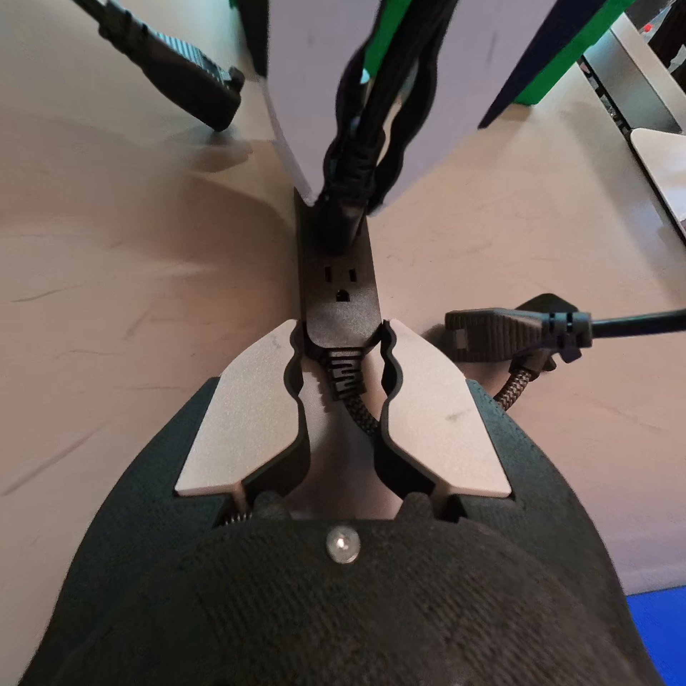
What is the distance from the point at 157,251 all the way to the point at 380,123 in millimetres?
128

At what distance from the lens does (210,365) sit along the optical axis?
0.466ft

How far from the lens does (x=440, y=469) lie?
6.6cm

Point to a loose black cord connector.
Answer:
(508,337)

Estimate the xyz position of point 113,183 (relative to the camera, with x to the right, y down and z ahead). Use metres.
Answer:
(-0.128, -0.089, 0.161)

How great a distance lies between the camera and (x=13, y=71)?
0.554 feet

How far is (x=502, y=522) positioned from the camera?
2.23 inches

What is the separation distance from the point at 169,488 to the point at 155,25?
1.026 feet

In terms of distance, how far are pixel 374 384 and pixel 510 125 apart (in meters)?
0.29

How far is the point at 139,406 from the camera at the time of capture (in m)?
0.13

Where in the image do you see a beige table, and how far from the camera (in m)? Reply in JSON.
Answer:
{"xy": [148, 297], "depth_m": 0.146}

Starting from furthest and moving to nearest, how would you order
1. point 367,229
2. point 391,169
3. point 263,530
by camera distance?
1. point 367,229
2. point 391,169
3. point 263,530

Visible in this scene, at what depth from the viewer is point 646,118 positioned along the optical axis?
0.33 m

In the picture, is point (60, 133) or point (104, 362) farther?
point (60, 133)

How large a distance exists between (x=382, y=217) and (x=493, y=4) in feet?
0.41

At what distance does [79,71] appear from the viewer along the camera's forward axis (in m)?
0.18

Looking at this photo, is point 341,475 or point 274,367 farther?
point 341,475

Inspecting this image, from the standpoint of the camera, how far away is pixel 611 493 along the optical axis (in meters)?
0.17

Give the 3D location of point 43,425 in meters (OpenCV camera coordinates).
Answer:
(-0.124, 0.034, 0.119)
